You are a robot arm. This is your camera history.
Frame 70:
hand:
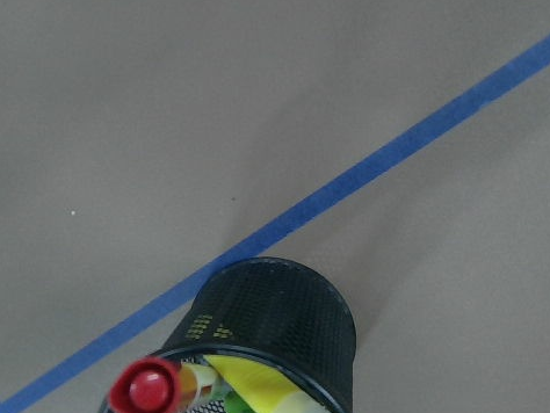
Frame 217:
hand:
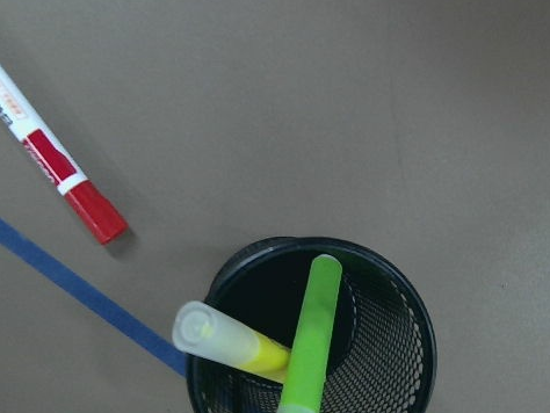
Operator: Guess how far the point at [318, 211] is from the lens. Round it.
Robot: 28 cm
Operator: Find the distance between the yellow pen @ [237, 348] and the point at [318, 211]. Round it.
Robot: 12 cm
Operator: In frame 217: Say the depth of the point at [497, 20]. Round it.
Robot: 29 cm
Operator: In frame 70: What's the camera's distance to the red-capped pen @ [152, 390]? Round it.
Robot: 13 cm
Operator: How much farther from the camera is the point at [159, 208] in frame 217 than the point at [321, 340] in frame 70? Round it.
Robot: 7 cm
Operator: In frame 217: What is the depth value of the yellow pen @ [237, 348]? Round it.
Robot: 17 cm
